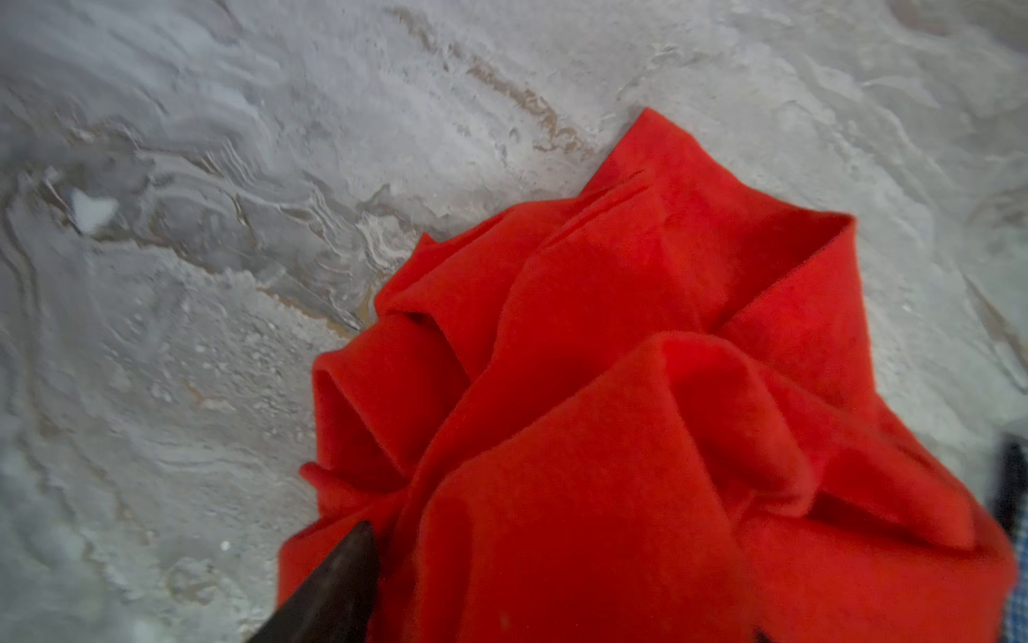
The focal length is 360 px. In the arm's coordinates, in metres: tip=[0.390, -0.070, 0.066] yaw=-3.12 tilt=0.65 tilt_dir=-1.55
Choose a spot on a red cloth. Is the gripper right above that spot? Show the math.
Red cloth: pixel (633, 518)
Where the gripper would land: (501, 490)
Gap right in the image ≈ 0.023 m
Gap up in the image ≈ 0.014 m, ignoring height (the point only appears below the landing spot because of the viewpoint)
Image right, in the arm's axes = (cos(yaw), sin(yaw)) = (cos(-3.12), sin(-3.12)) = (-1.000, -0.022)
Image up, in the arm's axes = (-sin(yaw), cos(yaw)) = (0.022, -1.000)
Move = gap right · image right + gap up · image up = 0.023 · (-1.000, -0.022) + 0.014 · (0.022, -1.000) = (-0.023, -0.015) m
Target = tip + move = (0.390, -0.070) + (-0.023, -0.015) = (0.367, -0.085) m
Length of the move = √((-0.023)² + (-0.015)²) = 0.027 m
Lined up (within 0.02 m)? 0.027 ≥ 0.02, so no
